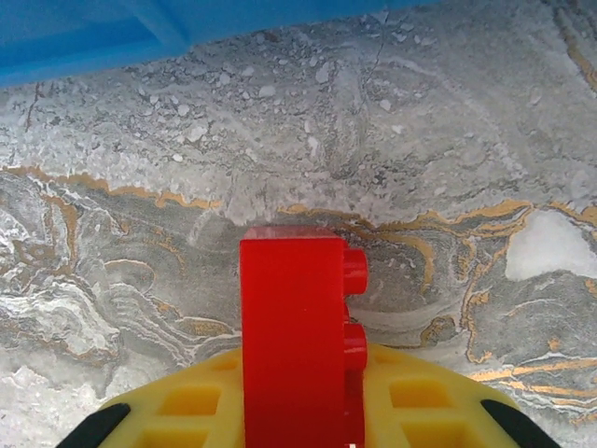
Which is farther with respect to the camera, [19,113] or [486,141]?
[19,113]

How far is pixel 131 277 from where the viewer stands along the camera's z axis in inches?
4.25

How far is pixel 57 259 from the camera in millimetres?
112

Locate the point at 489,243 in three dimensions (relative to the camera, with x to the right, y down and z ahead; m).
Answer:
(0.048, 0.005, 0.091)

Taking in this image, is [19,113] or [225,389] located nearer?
[225,389]

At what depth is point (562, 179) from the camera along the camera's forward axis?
8.7 cm

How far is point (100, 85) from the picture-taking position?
0.346 ft

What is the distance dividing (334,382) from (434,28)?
0.09 meters

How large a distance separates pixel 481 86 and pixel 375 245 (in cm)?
4.7

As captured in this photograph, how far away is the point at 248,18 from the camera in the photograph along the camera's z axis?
67 millimetres

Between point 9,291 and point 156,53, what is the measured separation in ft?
0.31

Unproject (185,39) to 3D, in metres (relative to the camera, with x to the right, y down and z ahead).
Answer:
(-0.023, -0.037, 0.073)

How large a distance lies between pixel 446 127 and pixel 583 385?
0.239 feet

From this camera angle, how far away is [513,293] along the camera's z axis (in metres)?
0.09

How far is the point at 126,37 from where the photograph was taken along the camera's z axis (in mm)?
71

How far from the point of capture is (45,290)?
11.3 centimetres
